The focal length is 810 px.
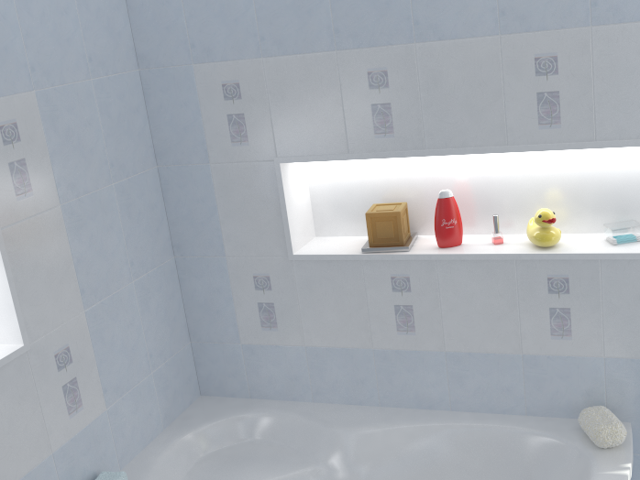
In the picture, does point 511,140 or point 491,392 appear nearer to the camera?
point 511,140

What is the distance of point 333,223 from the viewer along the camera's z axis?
9.48 feet

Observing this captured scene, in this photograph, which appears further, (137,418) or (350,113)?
(137,418)

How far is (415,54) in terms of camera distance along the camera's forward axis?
2.40 meters

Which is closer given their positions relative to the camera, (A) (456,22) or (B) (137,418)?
(A) (456,22)

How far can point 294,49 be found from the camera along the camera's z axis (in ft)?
8.32

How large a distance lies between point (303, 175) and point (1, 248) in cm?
103

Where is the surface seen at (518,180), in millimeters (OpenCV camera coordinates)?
(641, -191, 2587)

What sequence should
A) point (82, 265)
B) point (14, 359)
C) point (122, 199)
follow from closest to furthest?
point (14, 359) < point (82, 265) < point (122, 199)

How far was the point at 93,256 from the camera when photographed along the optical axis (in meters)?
2.56

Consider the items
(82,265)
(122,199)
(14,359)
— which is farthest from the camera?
(122,199)

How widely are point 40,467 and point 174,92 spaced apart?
48.7 inches

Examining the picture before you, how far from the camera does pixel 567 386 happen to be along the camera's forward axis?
8.32 ft

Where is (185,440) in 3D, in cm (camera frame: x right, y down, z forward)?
(-46, 69, 284)

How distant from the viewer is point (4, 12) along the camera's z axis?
87.8 inches

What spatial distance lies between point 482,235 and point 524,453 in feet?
2.34

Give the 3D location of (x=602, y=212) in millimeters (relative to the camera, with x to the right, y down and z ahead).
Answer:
(893, -88, 2515)

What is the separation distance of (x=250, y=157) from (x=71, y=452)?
106 cm

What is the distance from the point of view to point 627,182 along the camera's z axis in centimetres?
246

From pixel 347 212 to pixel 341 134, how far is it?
38 centimetres

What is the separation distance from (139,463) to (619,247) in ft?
5.47

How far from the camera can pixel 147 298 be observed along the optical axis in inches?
110

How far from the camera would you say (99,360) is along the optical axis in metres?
2.58
